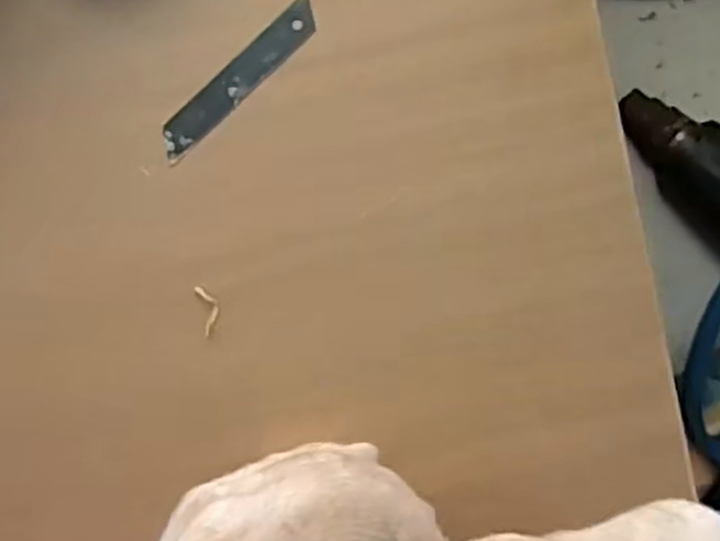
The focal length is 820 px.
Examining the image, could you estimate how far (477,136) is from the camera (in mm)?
419

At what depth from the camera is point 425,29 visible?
1.322ft

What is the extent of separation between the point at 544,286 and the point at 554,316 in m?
0.016

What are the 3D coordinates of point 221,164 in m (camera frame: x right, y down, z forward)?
(-0.070, -0.054, 0.401)

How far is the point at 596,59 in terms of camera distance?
0.412 metres

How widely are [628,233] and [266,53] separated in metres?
0.203

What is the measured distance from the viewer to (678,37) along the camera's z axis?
62.4 centimetres

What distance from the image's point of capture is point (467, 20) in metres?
0.404

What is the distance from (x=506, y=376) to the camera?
1.438ft

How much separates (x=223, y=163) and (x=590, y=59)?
191mm

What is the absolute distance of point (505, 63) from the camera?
411 mm

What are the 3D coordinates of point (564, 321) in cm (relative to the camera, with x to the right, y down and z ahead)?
(10.3, 2.4, 43.4)

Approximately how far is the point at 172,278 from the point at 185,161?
0.193 feet

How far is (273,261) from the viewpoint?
0.415m

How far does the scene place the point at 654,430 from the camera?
43.9 cm

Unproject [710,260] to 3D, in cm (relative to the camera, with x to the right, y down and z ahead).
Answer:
(25.8, -1.1, 63.4)
